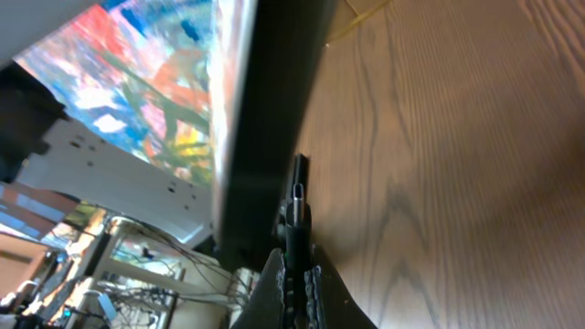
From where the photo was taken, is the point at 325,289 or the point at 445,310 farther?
the point at 445,310

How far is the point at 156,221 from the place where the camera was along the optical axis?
0.34m

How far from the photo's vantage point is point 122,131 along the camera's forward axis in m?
1.27

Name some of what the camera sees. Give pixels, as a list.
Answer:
- charger (296, 197)

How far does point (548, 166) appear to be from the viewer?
291mm

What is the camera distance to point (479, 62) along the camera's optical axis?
1.339 ft

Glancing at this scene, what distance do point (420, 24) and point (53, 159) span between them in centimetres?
58.9

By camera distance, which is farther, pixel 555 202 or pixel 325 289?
pixel 555 202

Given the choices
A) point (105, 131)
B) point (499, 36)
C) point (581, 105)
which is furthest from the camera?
point (105, 131)

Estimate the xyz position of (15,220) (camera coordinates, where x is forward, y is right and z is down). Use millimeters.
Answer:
(2005, -1875, 393)

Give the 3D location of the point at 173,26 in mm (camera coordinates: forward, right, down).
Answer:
(841, -333, -389)

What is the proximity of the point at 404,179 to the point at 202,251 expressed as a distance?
0.28 meters

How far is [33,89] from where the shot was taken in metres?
0.28

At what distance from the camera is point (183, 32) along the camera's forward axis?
0.85 m

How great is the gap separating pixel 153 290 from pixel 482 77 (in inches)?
93.43

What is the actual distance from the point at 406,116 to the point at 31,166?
46.0 centimetres

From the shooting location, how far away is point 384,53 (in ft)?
1.89

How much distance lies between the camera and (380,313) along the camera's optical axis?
337 millimetres
